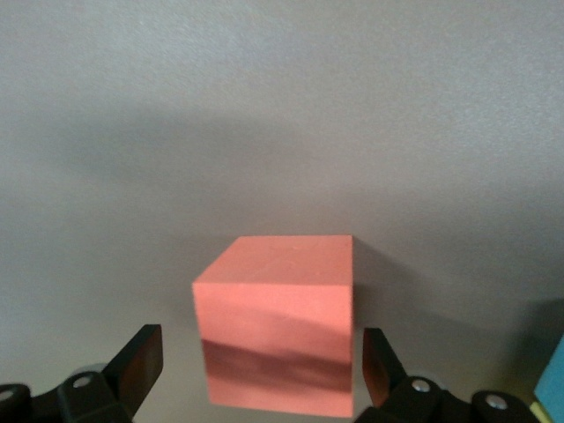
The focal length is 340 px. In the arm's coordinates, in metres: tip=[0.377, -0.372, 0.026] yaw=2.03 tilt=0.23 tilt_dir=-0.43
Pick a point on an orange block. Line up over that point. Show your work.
Orange block: at (273, 300)
Spot straight below the gripper: (263, 344)
Gap right in the image ≈ 0.012 m
Gap up in the image ≈ 0.038 m
Image right, in the arm's axes = (cos(yaw), sin(yaw)) = (cos(2.03), sin(2.03)) = (-0.443, 0.896)
Image up, in the arm's axes = (-sin(yaw), cos(yaw)) = (-0.896, -0.443)
Move = gap right × image right + gap up × image up = 0.012 × (-0.443, 0.896) + 0.038 × (-0.896, -0.443) = (-0.039, -0.006) m
New position = tip + move = (0.377, -0.372) + (-0.039, -0.006) = (0.338, -0.378) m
Length of the move = √((-0.039)² + (-0.006)²) = 0.039 m
Lined up to begin with (within 0.02 m)? 0.039 ≥ 0.02, so no
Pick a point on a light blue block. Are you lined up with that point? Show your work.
Light blue block: at (549, 391)
Spot straight below the gripper: (263, 344)
Gap right in the image ≈ 0.139 m
Gap up in the image ≈ -0.028 m
Image right, in the arm's axes = (cos(yaw), sin(yaw)) = (cos(2.03), sin(2.03)) = (-0.443, 0.896)
Image up, in the arm's axes = (-sin(yaw), cos(yaw)) = (-0.896, -0.443)
Move = gap right × image right + gap up × image up = 0.139 × (-0.443, 0.896) + (-0.028) × (-0.896, -0.443) = (-0.036, 0.137) m
New position = tip + move = (0.377, -0.372) + (-0.036, 0.137) = (0.341, -0.235) m
Length of the move = √((-0.036)² + 0.137²) = 0.142 m
Lined up (within 0.02 m)? 0.142 ≥ 0.02, so no
